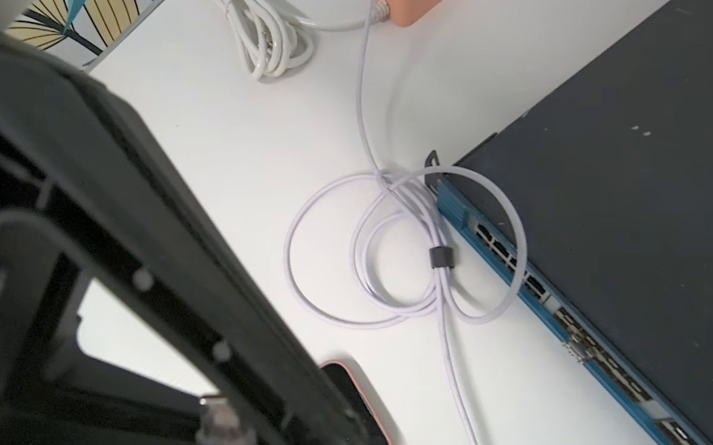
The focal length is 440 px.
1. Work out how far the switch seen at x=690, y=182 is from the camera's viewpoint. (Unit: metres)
Roughly 0.291 metres
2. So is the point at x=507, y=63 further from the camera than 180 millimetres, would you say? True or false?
True
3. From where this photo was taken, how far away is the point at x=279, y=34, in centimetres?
Roughly 39.5 centimetres
